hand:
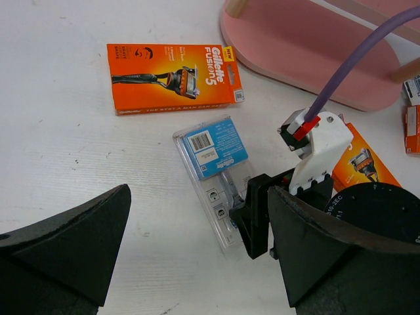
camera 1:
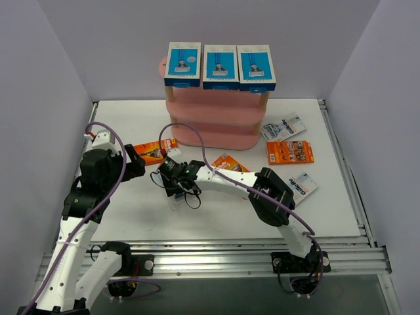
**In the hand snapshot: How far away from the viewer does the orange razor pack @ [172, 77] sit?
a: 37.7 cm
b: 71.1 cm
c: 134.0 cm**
a

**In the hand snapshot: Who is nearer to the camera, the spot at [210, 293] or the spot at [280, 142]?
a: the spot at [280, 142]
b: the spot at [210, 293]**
b

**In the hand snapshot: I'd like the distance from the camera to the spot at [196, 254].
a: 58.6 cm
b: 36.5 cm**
b

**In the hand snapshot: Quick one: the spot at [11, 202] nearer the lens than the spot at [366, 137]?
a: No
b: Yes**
b

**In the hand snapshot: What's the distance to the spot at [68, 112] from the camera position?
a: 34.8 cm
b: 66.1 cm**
a

